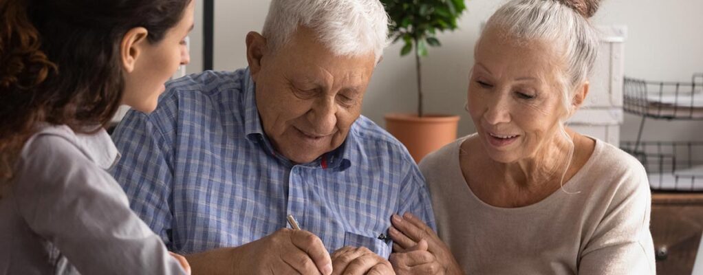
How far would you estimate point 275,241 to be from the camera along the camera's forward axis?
4.89 feet

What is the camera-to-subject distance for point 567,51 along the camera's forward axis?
171 centimetres

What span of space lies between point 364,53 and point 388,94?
2285 millimetres

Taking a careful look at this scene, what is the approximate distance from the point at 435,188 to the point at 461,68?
2.03 metres

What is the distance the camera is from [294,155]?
1.69 metres

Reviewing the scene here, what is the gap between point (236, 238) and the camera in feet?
5.37

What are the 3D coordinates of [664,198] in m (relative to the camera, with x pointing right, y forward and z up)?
(1.13, 3.12, -0.22)

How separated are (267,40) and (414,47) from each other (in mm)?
2243

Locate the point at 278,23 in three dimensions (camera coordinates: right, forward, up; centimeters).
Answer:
(-14, 164, 22)

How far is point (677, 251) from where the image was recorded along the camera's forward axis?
3.11 metres

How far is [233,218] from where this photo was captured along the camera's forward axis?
1.64m

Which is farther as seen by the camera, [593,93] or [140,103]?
[593,93]

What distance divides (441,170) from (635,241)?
44 cm

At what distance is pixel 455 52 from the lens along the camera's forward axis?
12.7 feet

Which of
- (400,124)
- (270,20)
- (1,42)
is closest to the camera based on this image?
(1,42)

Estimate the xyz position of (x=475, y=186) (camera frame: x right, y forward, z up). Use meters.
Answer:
(0.27, 1.91, -0.11)

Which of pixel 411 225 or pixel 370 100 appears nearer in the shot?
pixel 411 225

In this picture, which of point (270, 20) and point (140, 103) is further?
point (270, 20)

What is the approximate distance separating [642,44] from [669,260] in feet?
3.72

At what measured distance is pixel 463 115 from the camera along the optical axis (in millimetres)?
3961

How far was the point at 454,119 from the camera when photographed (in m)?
3.63

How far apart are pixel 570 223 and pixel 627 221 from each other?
114 mm

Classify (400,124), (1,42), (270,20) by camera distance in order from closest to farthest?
(1,42), (270,20), (400,124)
